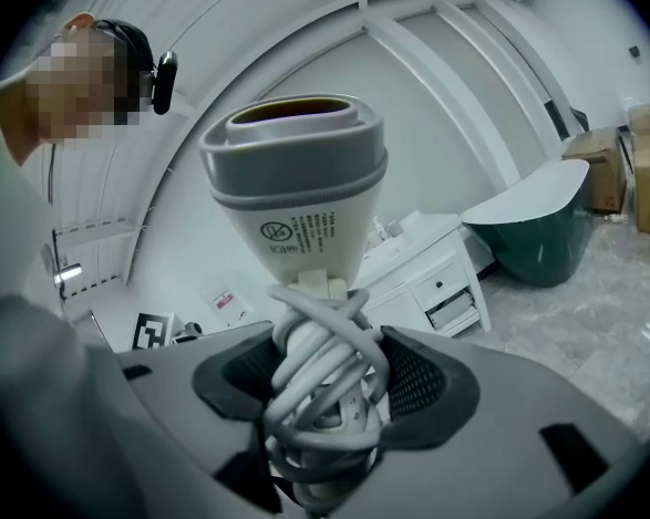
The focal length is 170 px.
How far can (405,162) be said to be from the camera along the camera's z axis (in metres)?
1.132

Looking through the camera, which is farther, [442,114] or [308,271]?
[442,114]

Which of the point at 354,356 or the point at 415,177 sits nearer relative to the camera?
the point at 354,356

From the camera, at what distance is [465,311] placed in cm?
78.7

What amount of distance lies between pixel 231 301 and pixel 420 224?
5.703 feet

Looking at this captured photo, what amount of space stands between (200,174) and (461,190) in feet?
7.947

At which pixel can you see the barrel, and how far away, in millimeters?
(296, 179), 49 millimeters

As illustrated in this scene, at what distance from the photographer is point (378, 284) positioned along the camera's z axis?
2.601ft

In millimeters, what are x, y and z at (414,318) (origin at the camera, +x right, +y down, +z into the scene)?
(484, 328, 820)

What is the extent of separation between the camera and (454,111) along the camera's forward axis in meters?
0.867

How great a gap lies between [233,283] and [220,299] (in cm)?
20.1

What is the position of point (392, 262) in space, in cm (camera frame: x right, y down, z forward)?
(31.3, 1.8, 73.8)

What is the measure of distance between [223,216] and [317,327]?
5.509 feet

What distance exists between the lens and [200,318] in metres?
1.738

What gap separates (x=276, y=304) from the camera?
61.44 inches

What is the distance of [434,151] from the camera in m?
1.060

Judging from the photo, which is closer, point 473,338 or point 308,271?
point 308,271

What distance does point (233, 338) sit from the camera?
0.069 metres
